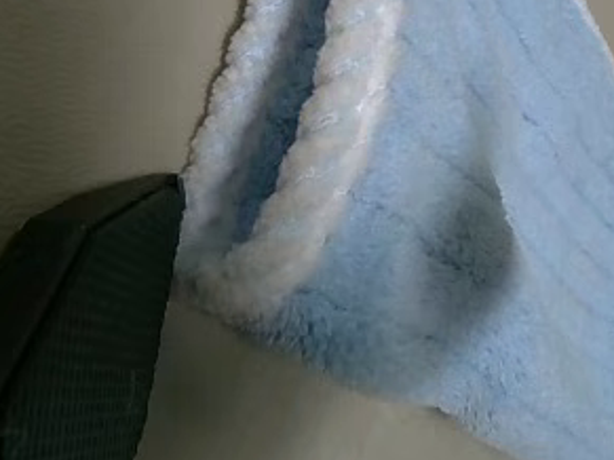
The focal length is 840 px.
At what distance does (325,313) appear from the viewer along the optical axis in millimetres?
98

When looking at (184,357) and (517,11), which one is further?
(517,11)

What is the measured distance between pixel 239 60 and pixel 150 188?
2.1 centimetres

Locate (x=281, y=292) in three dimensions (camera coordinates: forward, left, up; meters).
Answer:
(0.092, 0.003, -0.007)

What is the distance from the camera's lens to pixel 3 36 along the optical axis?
7.7 cm

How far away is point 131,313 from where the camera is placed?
8.2 cm

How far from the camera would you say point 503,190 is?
144mm

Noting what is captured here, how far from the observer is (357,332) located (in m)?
0.104

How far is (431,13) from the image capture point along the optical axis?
112 mm

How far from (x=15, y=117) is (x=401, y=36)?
0.047 metres

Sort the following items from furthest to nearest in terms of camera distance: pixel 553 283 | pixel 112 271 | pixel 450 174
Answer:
pixel 553 283
pixel 450 174
pixel 112 271

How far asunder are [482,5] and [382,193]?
0.049m

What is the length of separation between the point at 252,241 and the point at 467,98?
5.1cm

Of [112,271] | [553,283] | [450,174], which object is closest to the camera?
[112,271]

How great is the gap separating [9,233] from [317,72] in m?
0.038

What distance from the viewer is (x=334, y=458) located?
0.129 m

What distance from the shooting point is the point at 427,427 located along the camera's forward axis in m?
0.154

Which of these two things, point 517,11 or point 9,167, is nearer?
point 9,167

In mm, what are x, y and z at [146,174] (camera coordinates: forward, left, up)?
(93, 17, 6)

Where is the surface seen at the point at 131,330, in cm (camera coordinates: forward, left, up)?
(8.2, 1.7, -0.9)

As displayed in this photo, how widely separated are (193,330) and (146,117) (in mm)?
26

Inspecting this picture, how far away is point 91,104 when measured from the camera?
0.281 feet

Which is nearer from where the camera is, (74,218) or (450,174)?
(74,218)
